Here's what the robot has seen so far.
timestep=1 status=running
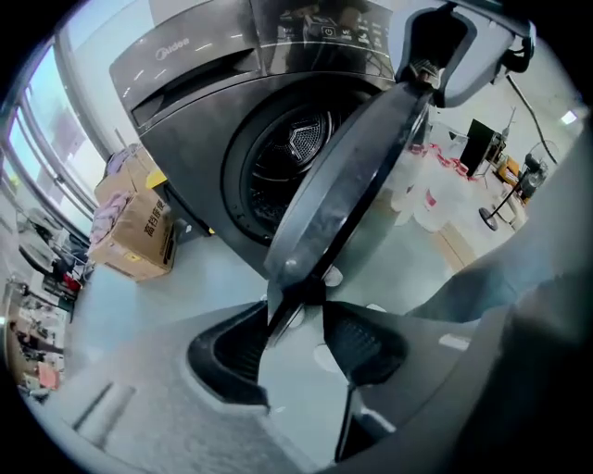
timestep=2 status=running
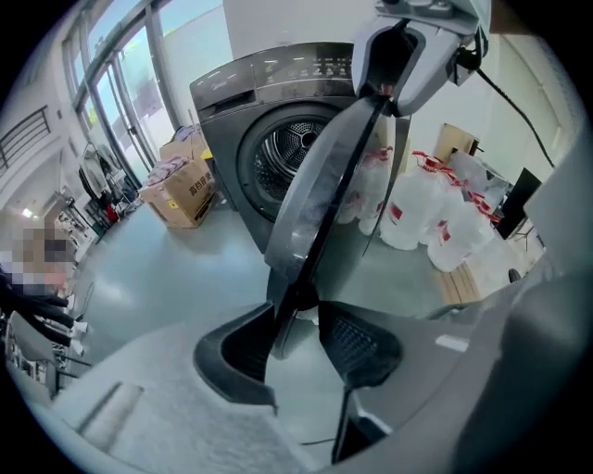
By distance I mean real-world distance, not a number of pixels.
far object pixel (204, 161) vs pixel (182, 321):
pixel (204, 161)
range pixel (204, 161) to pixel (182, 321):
1220 mm
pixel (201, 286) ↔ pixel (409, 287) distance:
1167 mm
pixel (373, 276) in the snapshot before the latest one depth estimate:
641 mm
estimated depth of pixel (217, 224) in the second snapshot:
1065 mm
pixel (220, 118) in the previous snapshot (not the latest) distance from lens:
146 mm
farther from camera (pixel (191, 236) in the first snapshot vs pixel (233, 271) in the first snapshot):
pixel (191, 236) in the first snapshot
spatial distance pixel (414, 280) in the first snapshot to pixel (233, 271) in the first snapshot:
997 mm
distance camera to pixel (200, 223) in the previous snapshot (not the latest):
819 mm
